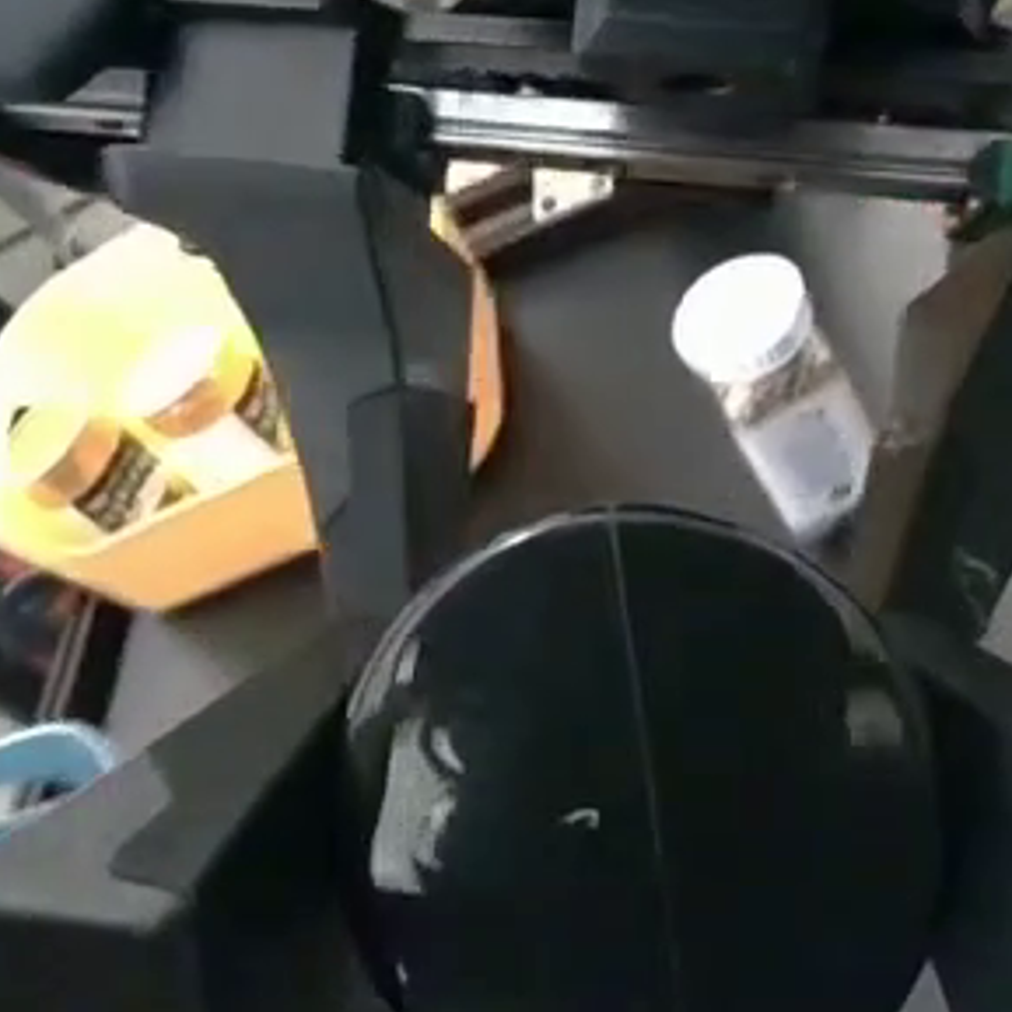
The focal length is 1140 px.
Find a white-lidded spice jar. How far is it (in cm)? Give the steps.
Location: (751, 348)
Opposite edges: (731, 425), (834, 360)
Size in the image = √((834 − 731)² + (425 − 360)²) = 122 px
Physical size ≈ 4.1 cm
Distance from the camera = focal length × physical size / size in the image = 1140 × 4.1 / 122 = 38.3 cm
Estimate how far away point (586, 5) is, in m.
0.12
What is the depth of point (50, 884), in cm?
5.8
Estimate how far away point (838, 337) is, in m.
0.49
